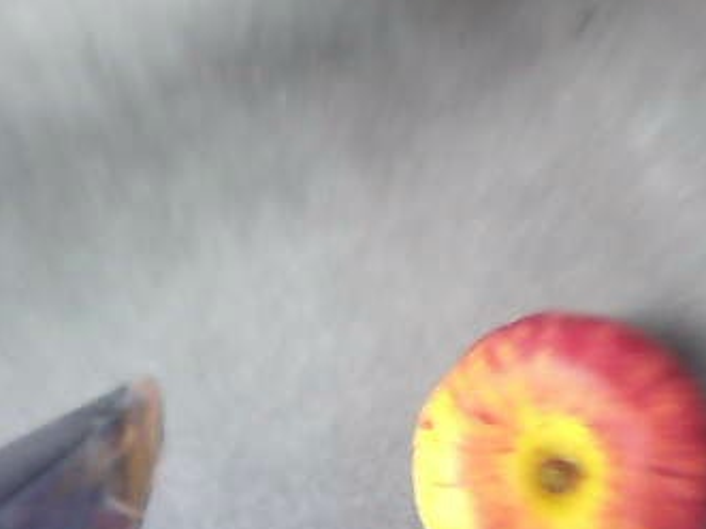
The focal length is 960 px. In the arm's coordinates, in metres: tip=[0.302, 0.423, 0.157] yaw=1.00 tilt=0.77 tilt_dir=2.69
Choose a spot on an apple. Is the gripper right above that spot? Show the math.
Apple: at (566, 449)
Spot straight below the gripper: (525, 471)
Error right in the picture ≈ 0.009 m
Error up in the picture ≈ 0.005 m
Picture right, in the arm's axes = (cos(yaw), sin(yaw)) = (cos(1.00), sin(1.00)) = (0.540, 0.841)
Picture up, in the arm's axes = (-sin(yaw), cos(yaw)) = (-0.841, 0.540)
Move = error right × picture right + error up × picture up = 0.009 × (0.540, 0.841) + 0.005 × (-0.841, 0.540) = (0.001, 0.010) m
Goal = tip + move = (0.302, 0.423) + (0.001, 0.010) = (0.303, 0.433) m
Distance to move = √(0.001² + 0.010²) = 0.010 m
Lined up (within 0.02 m)? 0.010 < 0.02, so yes
